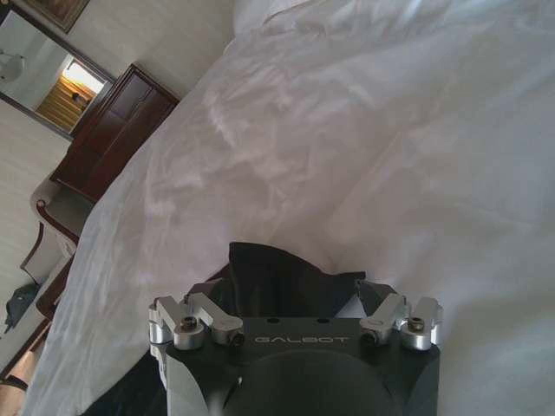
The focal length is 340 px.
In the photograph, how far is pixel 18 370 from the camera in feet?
11.170

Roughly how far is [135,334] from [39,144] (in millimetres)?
3164

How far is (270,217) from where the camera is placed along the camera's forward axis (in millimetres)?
402

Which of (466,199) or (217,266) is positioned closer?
(466,199)

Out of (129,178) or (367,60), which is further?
(129,178)

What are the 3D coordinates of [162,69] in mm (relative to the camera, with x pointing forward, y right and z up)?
(2981, -977, 1241)

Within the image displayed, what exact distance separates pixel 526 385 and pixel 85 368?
569 millimetres

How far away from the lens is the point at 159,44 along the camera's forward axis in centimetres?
289.6

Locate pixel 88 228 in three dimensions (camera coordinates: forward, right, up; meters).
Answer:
(1.322, -0.725, -0.071)

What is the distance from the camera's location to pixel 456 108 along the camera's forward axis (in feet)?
0.860

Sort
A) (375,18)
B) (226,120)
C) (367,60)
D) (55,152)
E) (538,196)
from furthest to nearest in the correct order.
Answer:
(55,152)
(226,120)
(375,18)
(367,60)
(538,196)

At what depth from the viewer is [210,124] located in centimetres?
76.9

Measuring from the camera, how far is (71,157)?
2.663m

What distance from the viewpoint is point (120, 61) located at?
2860 mm

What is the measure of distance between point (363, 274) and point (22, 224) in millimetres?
3786

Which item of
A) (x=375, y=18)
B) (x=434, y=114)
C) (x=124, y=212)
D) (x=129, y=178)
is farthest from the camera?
(x=129, y=178)

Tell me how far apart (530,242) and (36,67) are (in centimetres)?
342.4

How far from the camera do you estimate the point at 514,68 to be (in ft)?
0.783

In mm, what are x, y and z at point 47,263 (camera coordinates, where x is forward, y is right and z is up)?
(3264, -2191, -521)

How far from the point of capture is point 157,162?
0.970 metres

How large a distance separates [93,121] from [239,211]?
8.618 feet

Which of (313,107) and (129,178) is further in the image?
(129,178)

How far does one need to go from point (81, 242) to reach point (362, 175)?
49.40 inches
